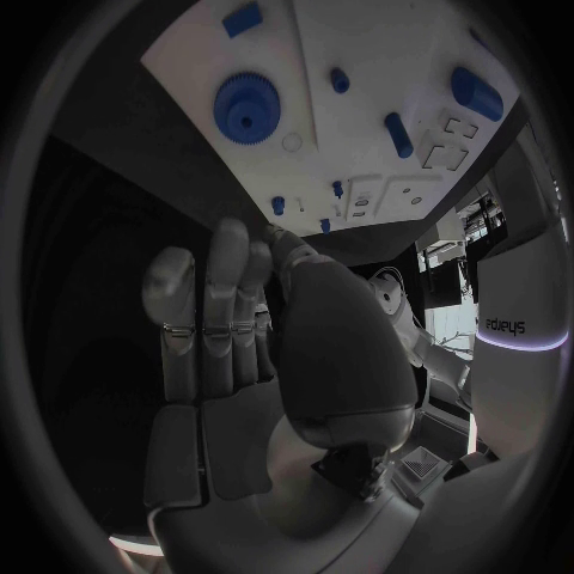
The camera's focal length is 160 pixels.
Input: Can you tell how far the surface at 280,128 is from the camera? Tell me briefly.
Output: The surface at 280,128 appears at a camera distance of 13.9 centimetres.
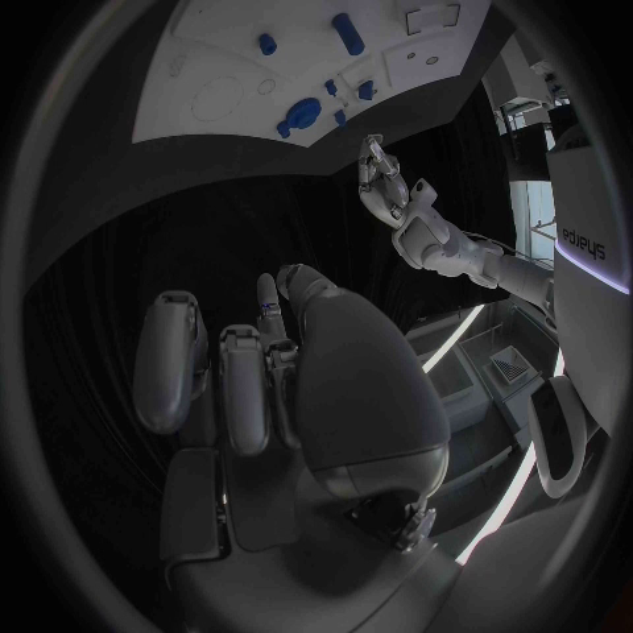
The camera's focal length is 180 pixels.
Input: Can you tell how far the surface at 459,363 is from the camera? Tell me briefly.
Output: The surface at 459,363 appears at a camera distance of 213.7 centimetres.
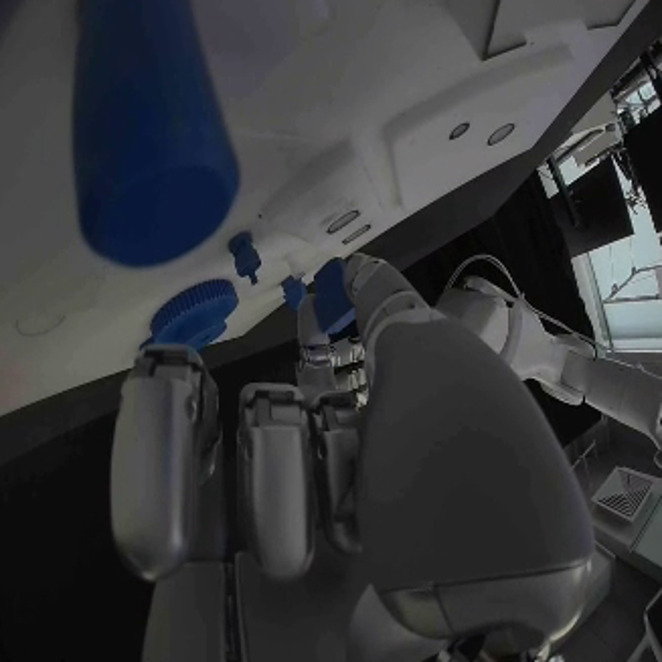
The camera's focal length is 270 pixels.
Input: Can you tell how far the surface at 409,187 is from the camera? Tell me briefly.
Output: The surface at 409,187 appears at a camera distance of 18.2 centimetres.
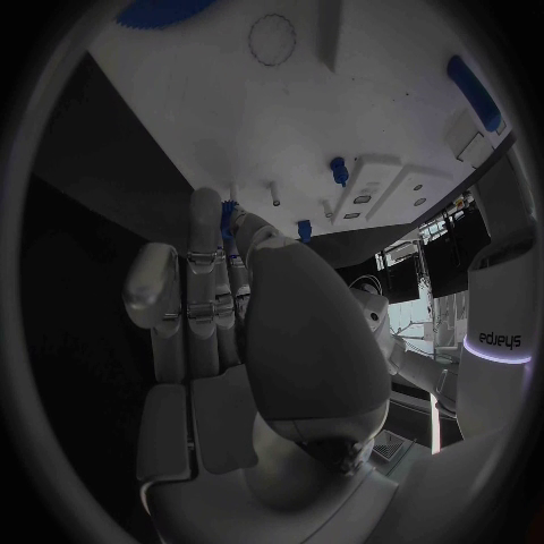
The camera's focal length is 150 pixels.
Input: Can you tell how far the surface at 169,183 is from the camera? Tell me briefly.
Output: The surface at 169,183 appears at a camera distance of 12.0 centimetres.
